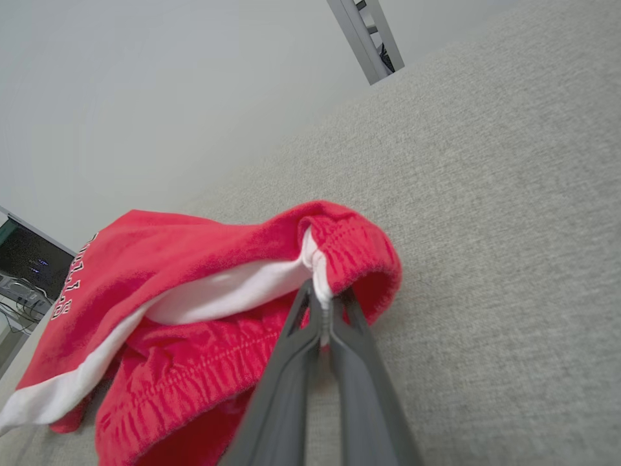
Of the spot at pixel (187, 51) and the spot at pixel (544, 255), the one sitting further away is the spot at pixel (187, 51).
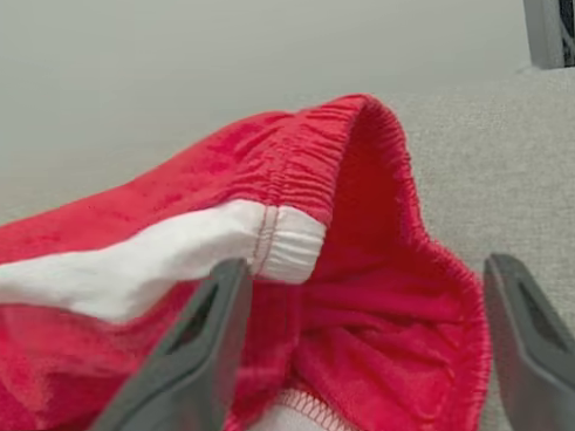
Of the spot at pixel (566, 45) and the spot at pixel (261, 70), the one sitting further away is the spot at pixel (261, 70).
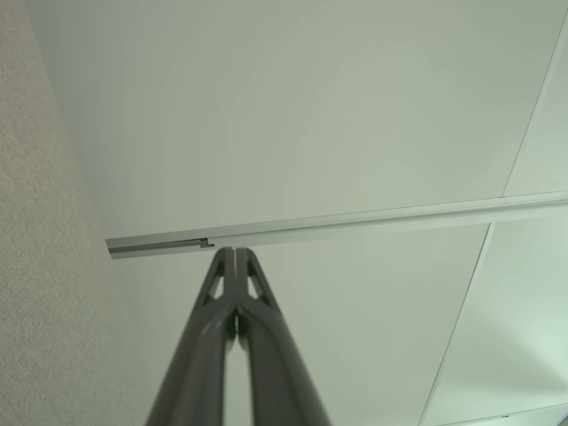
Of the spot at pixel (6, 304) and the spot at pixel (473, 22), the one sitting further away is the spot at pixel (473, 22).
